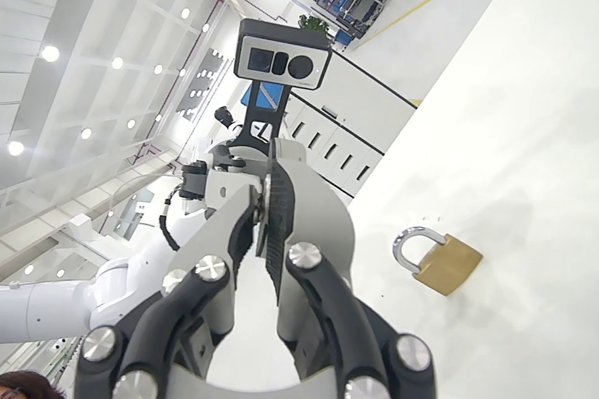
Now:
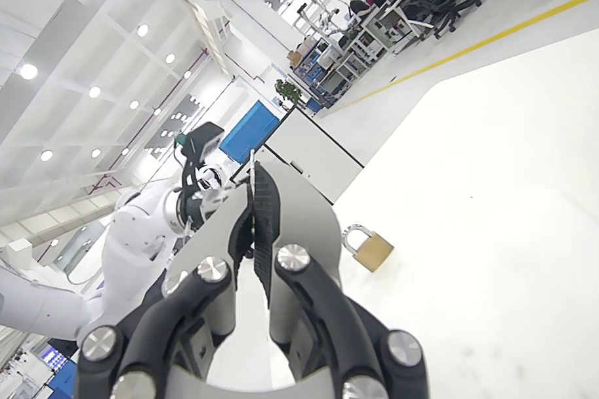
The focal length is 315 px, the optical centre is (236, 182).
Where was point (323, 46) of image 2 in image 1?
out of view
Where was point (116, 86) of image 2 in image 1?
[137, 53]
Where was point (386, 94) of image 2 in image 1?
[429, 10]
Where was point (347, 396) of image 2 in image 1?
on the gripper
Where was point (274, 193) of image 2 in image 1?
moved
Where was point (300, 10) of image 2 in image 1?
out of view
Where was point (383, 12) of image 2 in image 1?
out of view
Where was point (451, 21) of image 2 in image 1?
out of view
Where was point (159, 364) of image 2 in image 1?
on the gripper
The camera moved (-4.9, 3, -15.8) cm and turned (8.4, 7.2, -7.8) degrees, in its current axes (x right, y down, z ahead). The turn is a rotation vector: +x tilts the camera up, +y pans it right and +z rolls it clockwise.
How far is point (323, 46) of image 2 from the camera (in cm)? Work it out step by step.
Match in image 1: out of view, so can't triangulate
Depth ~ 554.6 cm
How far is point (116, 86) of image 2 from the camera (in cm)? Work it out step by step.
Match in image 1: (137, 53)
Lens distortion: small
Without the rotation = (137, 53) rotated by (-8.4, -7.2, 7.8) degrees = (114, 85)
Disparity in x = 114 - 116 = -2 px, too small to triangulate
Depth ~ 504.4 cm
